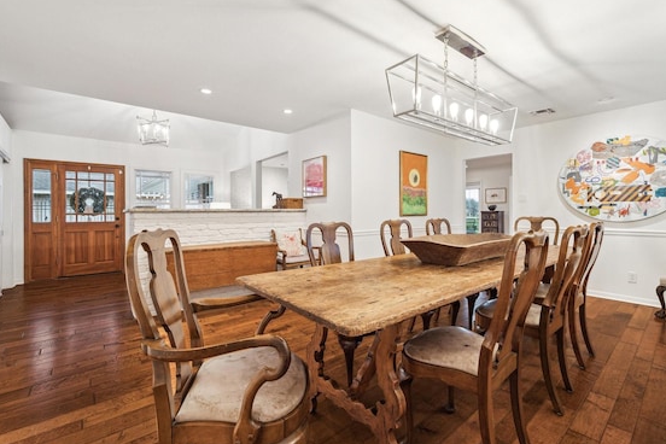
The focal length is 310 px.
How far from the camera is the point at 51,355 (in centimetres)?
248

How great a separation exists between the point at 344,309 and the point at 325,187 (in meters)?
3.37

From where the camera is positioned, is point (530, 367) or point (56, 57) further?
point (56, 57)

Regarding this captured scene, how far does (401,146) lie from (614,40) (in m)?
2.52

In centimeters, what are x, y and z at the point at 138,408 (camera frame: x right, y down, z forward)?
(-108, 104, 178)

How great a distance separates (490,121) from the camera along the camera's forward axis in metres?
2.77

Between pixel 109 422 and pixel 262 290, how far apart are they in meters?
1.16

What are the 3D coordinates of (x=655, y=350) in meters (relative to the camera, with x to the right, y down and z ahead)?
(2.51, 1.00, 2.31)

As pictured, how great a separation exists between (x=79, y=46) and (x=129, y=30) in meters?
0.55

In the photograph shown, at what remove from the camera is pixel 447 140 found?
5.25m

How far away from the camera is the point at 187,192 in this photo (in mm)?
7115

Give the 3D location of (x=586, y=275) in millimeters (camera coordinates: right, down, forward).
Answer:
(1922, 405, 2269)

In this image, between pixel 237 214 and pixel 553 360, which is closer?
pixel 553 360

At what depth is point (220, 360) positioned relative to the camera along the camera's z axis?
51.6 inches

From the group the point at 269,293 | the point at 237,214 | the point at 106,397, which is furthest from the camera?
the point at 237,214

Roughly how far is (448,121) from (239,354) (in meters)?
2.03

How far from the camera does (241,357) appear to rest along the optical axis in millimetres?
1312

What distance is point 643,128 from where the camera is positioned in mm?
3530

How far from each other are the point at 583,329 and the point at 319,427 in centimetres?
207

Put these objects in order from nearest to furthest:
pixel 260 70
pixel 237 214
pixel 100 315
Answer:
pixel 260 70
pixel 100 315
pixel 237 214

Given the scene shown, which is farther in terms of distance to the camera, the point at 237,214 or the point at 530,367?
the point at 237,214

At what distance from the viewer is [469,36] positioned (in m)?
2.17

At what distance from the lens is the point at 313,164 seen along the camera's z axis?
4.62 metres
